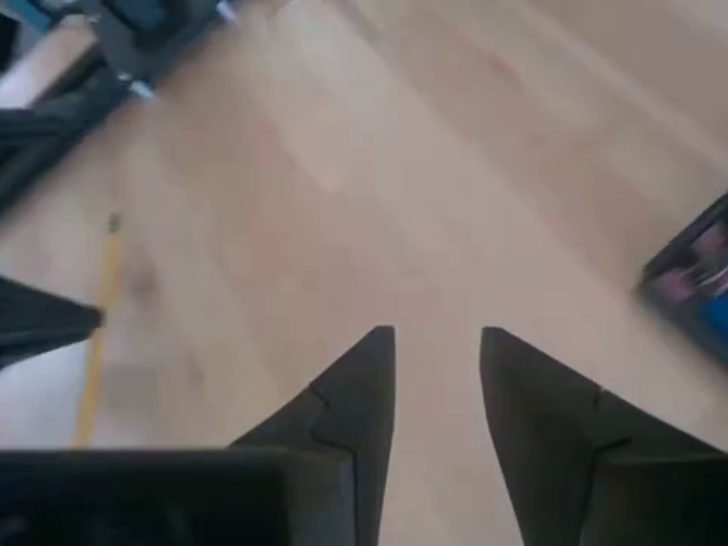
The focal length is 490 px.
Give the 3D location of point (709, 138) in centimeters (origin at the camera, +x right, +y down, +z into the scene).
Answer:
(18.2, -7.1, 24.4)

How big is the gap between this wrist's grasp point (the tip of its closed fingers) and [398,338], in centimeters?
18.1

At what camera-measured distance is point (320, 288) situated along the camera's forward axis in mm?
323

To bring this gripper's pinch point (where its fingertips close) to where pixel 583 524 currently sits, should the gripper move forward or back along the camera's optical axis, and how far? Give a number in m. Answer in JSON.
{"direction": "back", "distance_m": 0.048}

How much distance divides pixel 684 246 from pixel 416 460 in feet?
0.572

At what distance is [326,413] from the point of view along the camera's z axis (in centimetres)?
6.7

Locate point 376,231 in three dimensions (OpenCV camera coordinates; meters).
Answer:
(0.009, -0.027, 0.317)

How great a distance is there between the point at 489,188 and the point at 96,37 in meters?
0.413

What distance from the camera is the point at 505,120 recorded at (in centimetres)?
30.0

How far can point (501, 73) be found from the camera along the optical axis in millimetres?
311

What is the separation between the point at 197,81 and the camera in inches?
17.57

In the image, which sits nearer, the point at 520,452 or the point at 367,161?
the point at 520,452

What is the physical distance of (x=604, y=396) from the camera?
2.77 inches

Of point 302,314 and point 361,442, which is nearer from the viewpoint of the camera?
point 361,442

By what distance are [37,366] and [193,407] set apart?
0.178 metres

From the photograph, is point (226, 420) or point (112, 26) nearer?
point (226, 420)

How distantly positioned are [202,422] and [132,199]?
212 mm

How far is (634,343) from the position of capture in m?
0.232

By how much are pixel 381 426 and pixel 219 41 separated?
1.493ft

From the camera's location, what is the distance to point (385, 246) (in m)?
0.310

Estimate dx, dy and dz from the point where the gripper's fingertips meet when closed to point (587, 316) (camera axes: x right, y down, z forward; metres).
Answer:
(0.097, 0.004, 0.137)

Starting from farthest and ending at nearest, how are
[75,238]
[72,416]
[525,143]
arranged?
[75,238] > [72,416] > [525,143]

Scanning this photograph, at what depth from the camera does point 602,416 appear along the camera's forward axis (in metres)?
0.064

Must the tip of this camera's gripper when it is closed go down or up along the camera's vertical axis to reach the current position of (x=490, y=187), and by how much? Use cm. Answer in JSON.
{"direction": "up", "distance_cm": 7.0}

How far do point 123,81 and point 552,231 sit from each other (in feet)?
1.306

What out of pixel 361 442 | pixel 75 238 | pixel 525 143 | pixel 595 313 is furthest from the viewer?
pixel 75 238

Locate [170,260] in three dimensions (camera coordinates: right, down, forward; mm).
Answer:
(-149, -10, 391)
